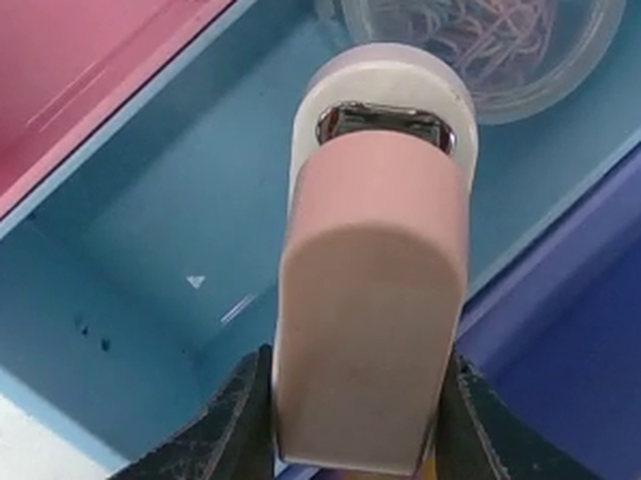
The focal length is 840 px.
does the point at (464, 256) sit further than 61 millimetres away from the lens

yes

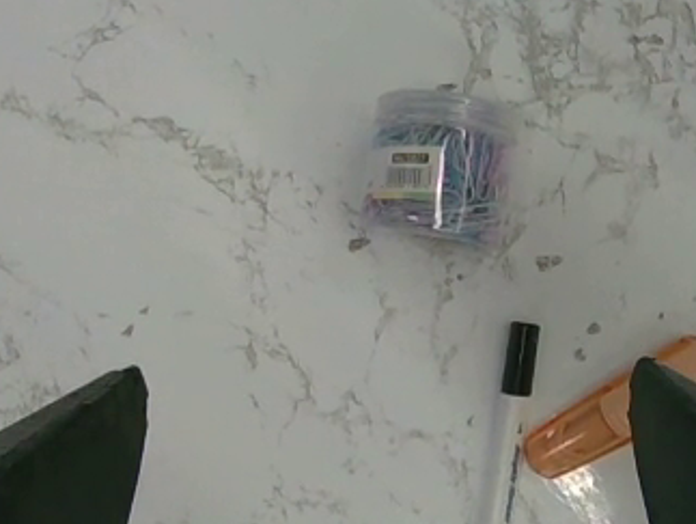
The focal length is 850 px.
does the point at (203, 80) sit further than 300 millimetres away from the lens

yes

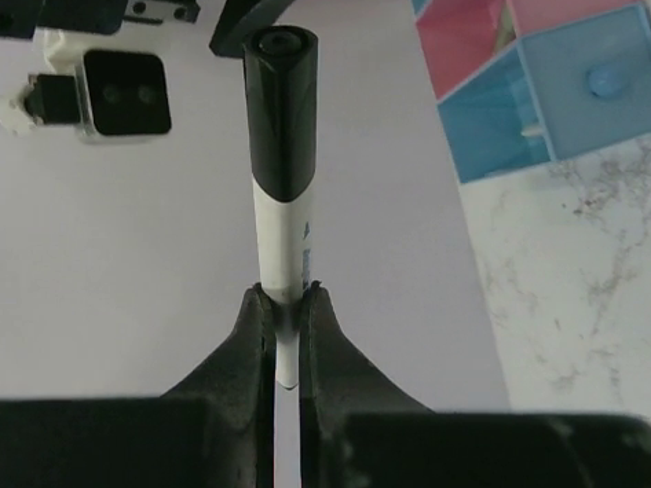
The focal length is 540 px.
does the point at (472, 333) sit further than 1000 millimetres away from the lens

no

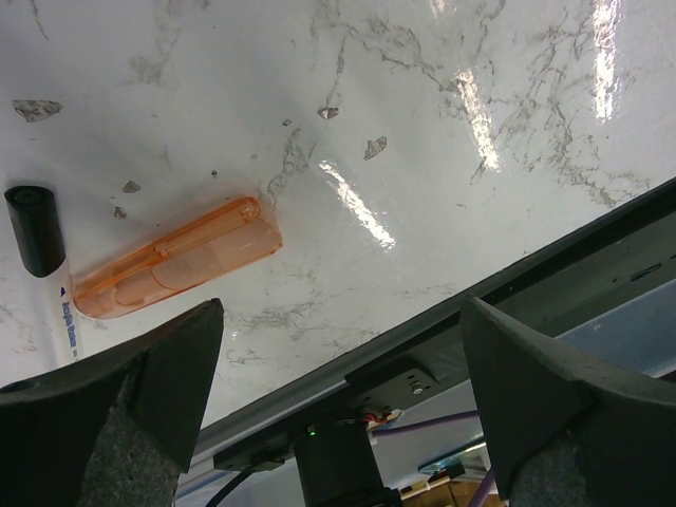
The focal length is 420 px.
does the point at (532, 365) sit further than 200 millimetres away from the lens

no

